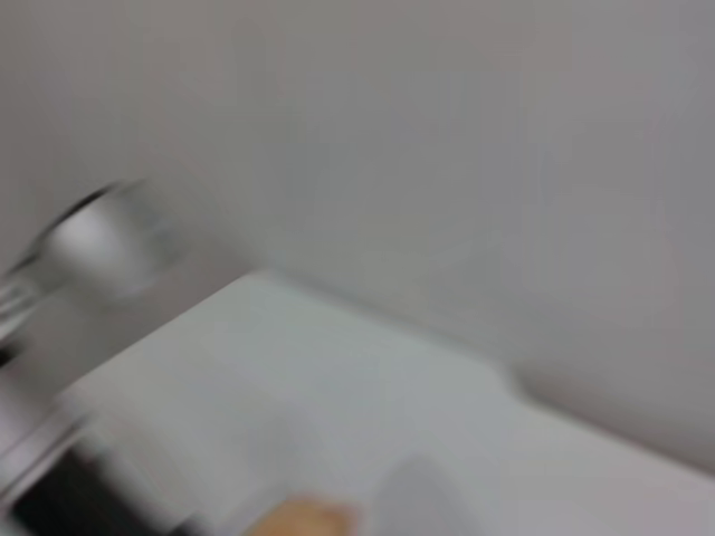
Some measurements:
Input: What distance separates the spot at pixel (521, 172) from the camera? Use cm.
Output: The spot at pixel (521, 172) lies at roughly 44 cm from the camera.
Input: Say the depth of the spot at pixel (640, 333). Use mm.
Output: The depth of the spot at pixel (640, 333) is 441 mm.
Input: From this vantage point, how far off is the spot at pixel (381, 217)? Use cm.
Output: The distance between the lens and the spot at pixel (381, 217) is 58 cm.
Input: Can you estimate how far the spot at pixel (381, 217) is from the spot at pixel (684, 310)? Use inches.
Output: The vector from the spot at pixel (684, 310) to the spot at pixel (381, 217) has a length of 10 in.
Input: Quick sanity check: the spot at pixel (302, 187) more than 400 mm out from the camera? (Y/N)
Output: Y
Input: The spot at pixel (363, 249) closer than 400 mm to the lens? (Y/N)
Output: N
